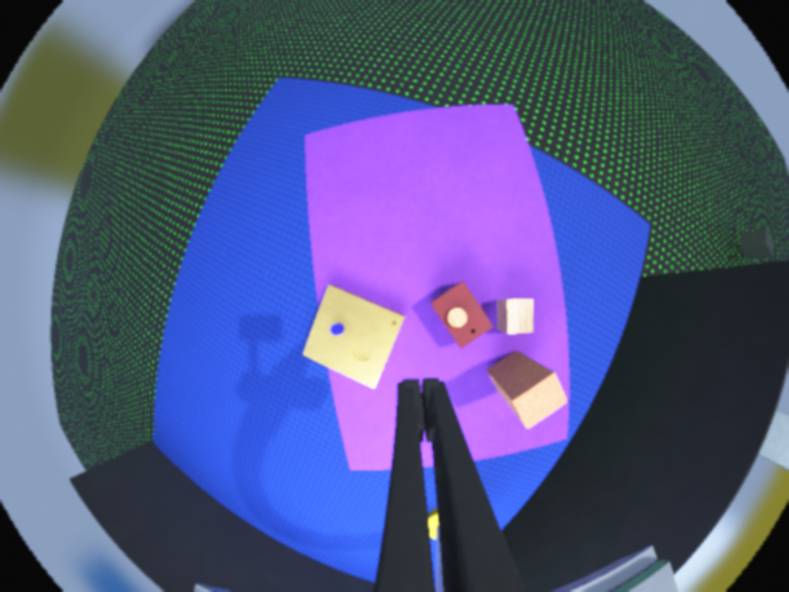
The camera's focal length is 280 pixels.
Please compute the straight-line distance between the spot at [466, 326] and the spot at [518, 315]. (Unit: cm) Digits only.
7.3
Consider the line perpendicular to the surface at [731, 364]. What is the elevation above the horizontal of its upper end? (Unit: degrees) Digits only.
0
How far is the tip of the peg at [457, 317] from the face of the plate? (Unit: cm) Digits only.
0.9
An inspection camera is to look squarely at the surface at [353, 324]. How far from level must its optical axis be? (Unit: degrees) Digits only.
90
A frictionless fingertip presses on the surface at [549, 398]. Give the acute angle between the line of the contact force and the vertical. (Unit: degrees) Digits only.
0
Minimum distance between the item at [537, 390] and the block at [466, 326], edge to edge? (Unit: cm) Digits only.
6.1
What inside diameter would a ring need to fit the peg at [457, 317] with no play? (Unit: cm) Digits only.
2.4
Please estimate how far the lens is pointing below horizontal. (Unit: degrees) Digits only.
84
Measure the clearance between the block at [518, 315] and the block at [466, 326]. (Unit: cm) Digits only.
1.9
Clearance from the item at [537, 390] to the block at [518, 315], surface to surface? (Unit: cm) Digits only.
3.3
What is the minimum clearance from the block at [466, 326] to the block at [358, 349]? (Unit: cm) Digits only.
3.9
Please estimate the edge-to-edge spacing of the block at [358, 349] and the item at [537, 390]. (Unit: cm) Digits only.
14.4
